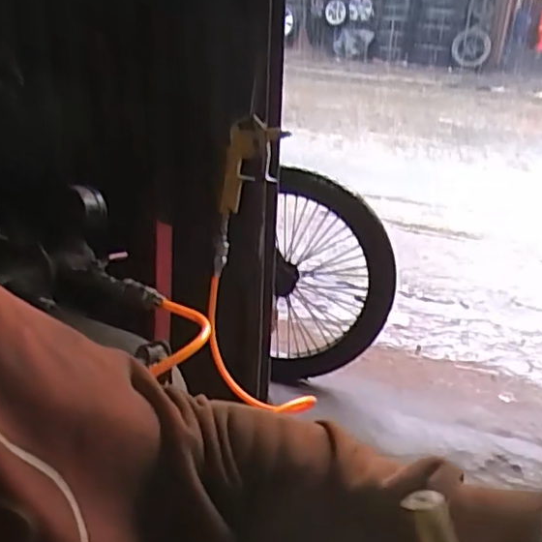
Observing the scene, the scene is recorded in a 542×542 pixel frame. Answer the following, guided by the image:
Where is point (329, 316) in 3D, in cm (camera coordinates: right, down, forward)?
(12.8, 10.0, 133.3)

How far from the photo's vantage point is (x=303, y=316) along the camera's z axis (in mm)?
1330

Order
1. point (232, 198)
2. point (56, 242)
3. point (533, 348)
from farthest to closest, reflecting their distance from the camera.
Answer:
point (533, 348), point (232, 198), point (56, 242)

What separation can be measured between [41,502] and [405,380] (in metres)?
1.409

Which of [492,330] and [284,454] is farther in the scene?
[492,330]

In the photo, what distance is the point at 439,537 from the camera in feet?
0.817

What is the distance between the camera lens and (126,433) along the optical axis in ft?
1.034

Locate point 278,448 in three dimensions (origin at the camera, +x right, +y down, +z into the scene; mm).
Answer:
(4, 105, 358)

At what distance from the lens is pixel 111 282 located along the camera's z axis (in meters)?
0.618

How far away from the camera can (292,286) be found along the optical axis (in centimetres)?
131.4

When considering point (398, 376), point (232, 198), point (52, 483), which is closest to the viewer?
point (52, 483)

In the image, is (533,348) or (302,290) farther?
(533,348)

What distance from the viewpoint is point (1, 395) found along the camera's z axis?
0.877 ft

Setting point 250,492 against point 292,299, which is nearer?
point 250,492

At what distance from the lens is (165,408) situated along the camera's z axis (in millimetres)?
351

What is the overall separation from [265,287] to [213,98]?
29.3cm

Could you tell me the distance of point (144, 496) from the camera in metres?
0.329

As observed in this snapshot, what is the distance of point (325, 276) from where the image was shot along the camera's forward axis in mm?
1321

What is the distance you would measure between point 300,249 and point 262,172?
1.693 feet

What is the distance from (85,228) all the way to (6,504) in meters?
0.432

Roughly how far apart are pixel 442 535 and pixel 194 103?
78.3 centimetres

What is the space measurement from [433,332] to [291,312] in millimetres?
764

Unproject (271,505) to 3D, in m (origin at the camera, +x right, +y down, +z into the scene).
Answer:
(0.000, 0.134, 0.344)
